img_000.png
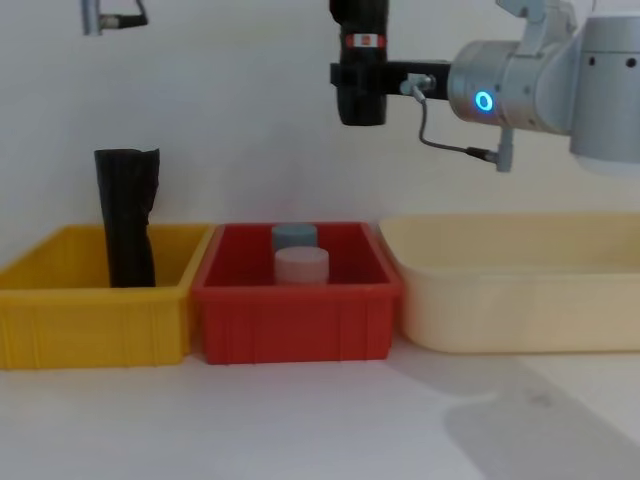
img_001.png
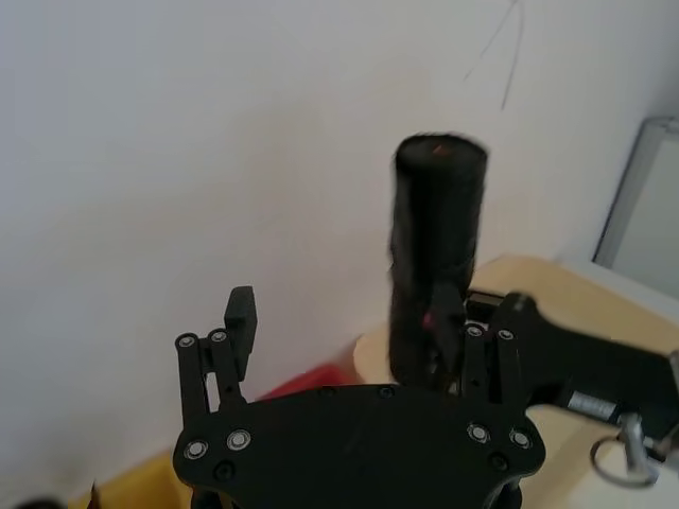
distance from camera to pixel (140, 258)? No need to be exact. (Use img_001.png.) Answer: 33 cm
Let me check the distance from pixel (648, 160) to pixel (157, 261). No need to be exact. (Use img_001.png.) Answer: 89 cm
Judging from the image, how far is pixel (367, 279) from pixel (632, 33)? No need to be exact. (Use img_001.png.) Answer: 55 cm
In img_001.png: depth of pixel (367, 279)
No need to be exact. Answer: 51 cm
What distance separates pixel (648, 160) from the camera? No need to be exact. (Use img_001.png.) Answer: 79 cm
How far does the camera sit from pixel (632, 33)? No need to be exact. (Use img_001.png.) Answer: 61 cm
